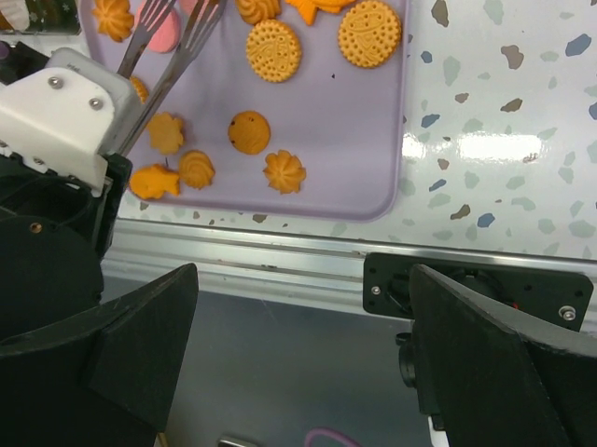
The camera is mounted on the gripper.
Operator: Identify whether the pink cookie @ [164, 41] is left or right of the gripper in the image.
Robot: left
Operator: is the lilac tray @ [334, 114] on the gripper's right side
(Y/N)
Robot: Y.
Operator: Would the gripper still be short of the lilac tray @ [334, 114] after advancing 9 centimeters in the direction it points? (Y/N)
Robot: Y.
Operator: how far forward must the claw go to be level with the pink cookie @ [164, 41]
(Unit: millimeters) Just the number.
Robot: 267
